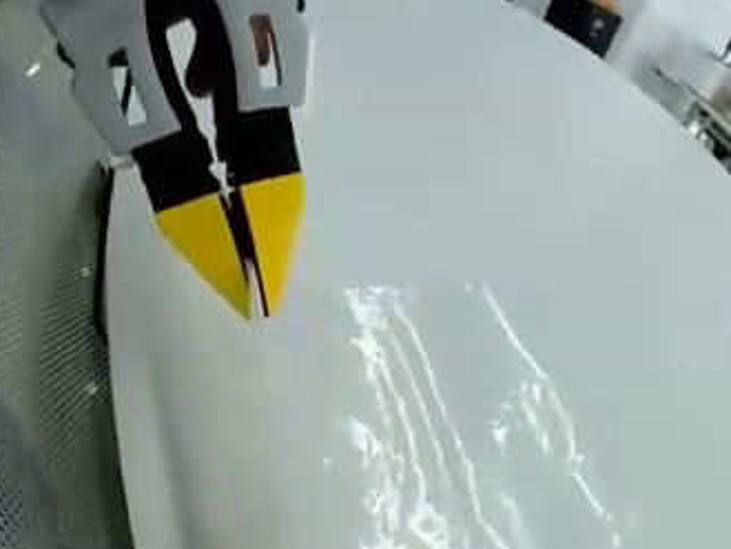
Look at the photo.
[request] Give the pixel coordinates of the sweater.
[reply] No sweater in view, so I can't say.
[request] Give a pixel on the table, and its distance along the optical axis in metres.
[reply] (594, 220), 0.401 m
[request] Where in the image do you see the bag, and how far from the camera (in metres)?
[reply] (464, 441), 0.208 m
